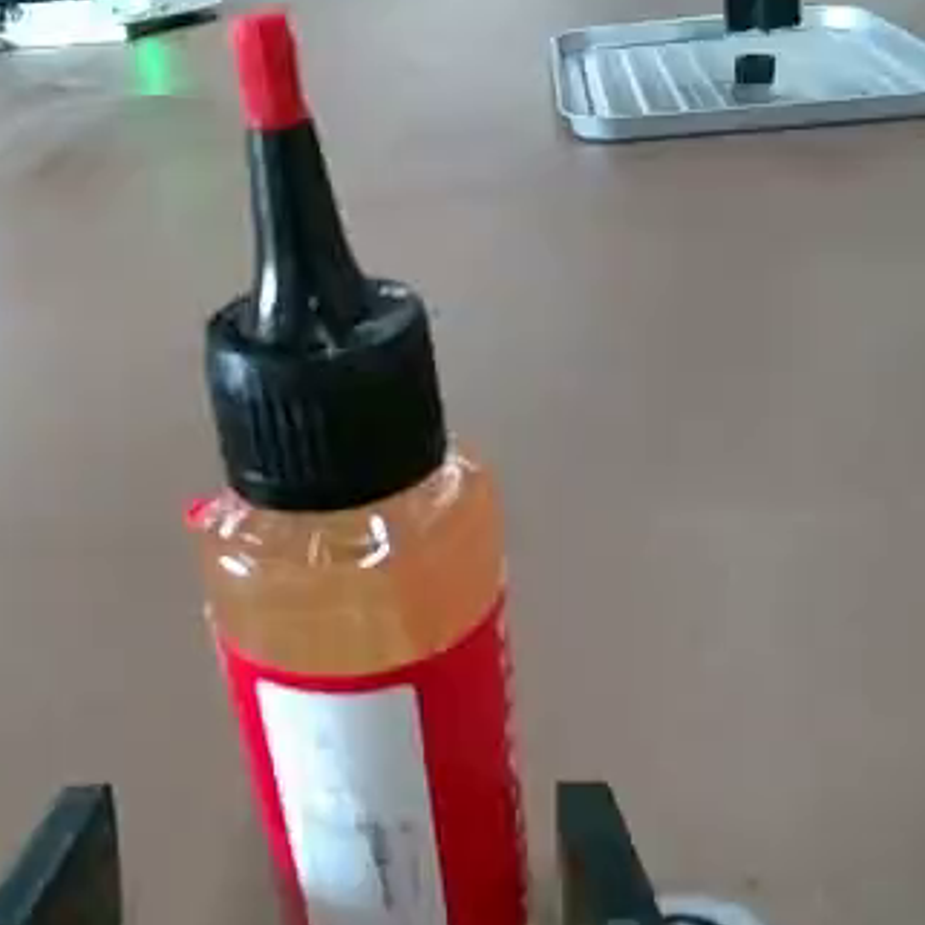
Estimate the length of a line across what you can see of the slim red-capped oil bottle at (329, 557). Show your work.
Physical size: about 3.1 cm
Edges: (205, 582), (499, 525)
Size in pixels = sqrt((499 - 205)^2 + (582 - 525)^2) = 299 px
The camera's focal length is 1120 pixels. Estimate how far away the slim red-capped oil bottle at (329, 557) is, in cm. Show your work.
Depth = focal length * physical size / size in pixels = 1120 * 3.1 / 299 = 11.6 cm
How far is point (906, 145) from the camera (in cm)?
48.4
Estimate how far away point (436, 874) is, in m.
0.12
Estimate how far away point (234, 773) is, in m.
0.20
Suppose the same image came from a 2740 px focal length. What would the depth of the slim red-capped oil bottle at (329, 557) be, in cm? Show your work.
Depth = focal length * physical size / size in pixels = 2740 * 3.1 / 299 = 28.4 cm
